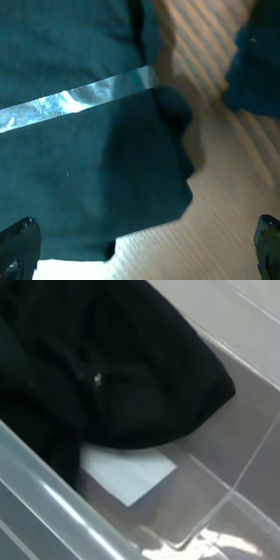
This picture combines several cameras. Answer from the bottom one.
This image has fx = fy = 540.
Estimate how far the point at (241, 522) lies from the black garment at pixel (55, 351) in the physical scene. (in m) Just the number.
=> 0.19
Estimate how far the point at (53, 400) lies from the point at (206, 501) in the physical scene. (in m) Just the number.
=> 0.16
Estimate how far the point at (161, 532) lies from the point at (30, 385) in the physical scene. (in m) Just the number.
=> 0.13
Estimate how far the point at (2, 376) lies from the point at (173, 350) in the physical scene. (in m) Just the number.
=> 0.12
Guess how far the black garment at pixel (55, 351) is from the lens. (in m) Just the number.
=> 0.32
